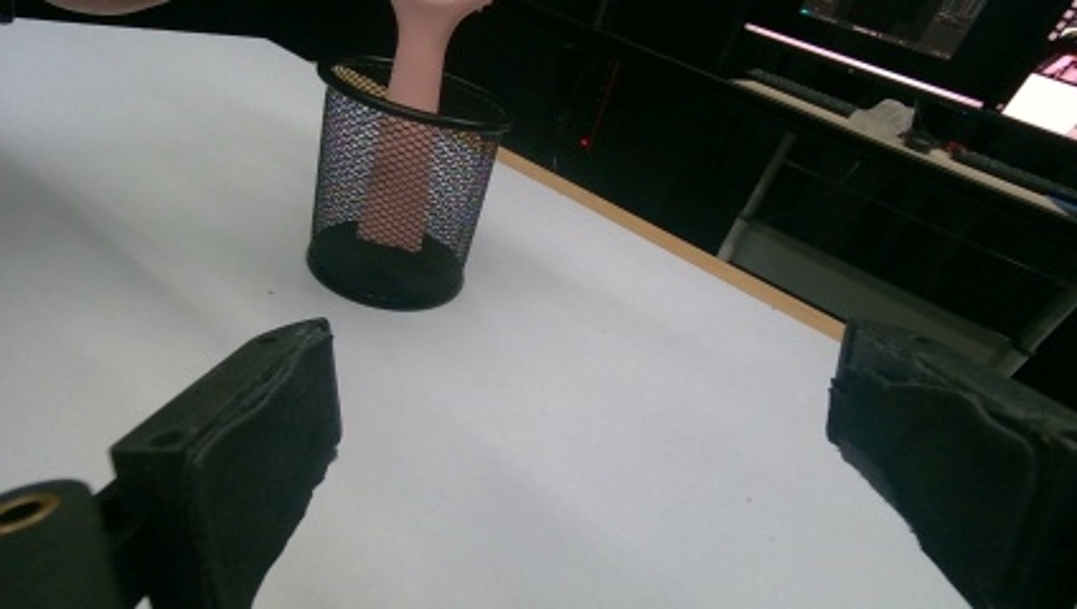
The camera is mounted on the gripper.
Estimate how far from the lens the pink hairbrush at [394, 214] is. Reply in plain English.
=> Around 24.9 centimetres.
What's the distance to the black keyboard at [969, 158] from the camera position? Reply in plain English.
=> About 123.3 centimetres.
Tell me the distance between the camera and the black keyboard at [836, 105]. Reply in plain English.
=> The black keyboard at [836, 105] sits about 129.5 centimetres away.
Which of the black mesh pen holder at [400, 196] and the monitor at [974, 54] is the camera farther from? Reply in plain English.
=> The monitor is more distant.
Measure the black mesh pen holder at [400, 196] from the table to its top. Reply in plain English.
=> It stands 9.8 centimetres high.
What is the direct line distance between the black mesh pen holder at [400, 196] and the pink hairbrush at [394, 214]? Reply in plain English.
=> Somewhere around 0.9 centimetres.
